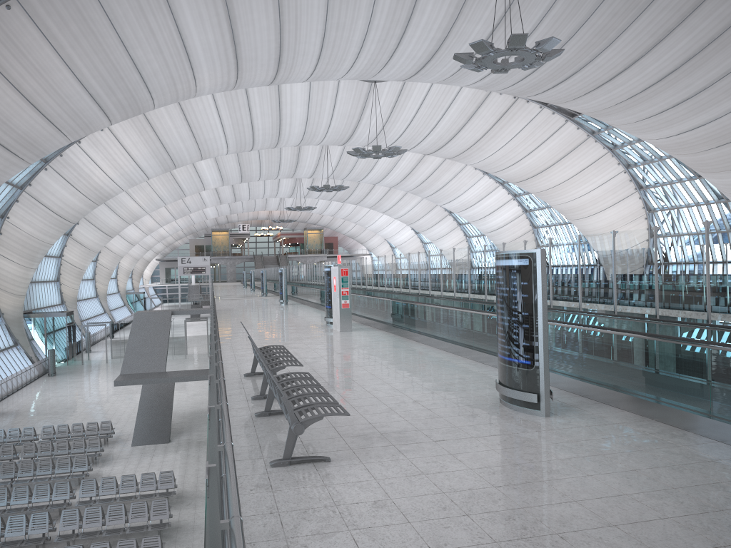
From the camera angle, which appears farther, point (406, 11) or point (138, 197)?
point (138, 197)

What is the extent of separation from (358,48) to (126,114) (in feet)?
36.9

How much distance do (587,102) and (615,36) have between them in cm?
652

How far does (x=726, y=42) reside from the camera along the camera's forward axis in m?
29.4

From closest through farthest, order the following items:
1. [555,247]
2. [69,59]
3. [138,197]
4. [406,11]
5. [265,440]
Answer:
[265,440]
[555,247]
[69,59]
[406,11]
[138,197]

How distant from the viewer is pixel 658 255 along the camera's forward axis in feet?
29.6

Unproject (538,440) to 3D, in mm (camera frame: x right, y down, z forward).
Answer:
(1680, 1617, 6142)

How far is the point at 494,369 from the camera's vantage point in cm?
1037

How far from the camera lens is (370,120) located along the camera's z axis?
1830 inches

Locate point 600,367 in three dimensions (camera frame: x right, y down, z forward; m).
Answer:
(2.93, 1.16, 7.90)

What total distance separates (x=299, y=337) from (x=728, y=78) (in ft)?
88.7

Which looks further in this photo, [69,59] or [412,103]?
[412,103]

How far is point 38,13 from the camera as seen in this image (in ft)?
72.2

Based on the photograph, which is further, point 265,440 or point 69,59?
point 69,59

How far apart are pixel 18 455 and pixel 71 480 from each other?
332 cm

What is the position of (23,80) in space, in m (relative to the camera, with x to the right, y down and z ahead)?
(-12.90, -7.28, 23.85)

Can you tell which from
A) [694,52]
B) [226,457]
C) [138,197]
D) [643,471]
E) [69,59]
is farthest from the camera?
[138,197]

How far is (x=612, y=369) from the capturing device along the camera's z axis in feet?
25.2

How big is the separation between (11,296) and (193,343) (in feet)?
66.0

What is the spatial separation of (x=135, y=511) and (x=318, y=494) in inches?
539

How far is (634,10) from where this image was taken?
28066mm

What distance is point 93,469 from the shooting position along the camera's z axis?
22.1 metres

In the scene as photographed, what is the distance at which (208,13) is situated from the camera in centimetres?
2474
